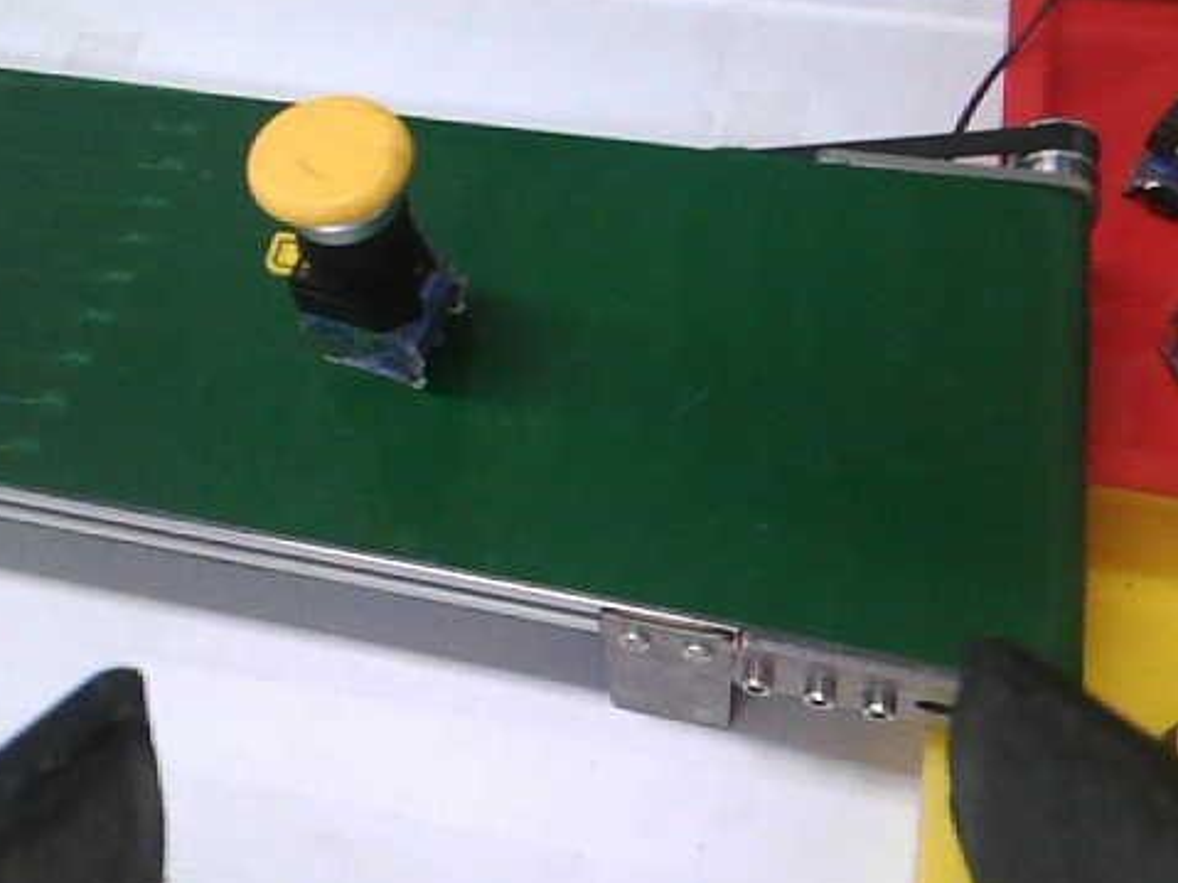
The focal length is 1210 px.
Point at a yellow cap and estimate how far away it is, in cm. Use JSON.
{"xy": [330, 163], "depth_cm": 27.0}
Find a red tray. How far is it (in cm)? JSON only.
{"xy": [1110, 52], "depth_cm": 46.1}
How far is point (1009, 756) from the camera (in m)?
0.101
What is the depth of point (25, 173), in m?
0.382
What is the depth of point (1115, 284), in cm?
40.5
